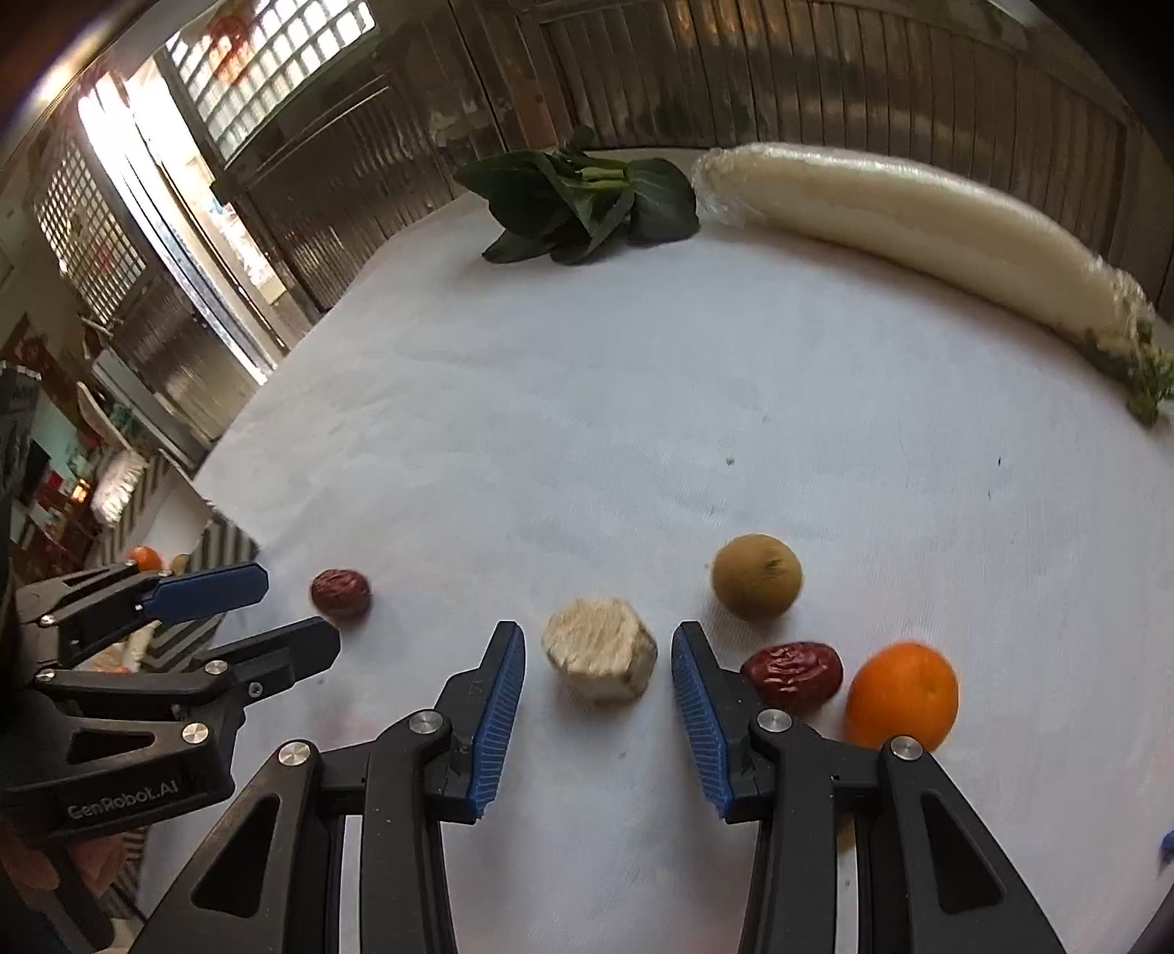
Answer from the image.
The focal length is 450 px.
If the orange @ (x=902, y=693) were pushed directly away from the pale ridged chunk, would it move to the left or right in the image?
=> right
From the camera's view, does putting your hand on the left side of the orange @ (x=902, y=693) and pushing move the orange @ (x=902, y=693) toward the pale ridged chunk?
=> no
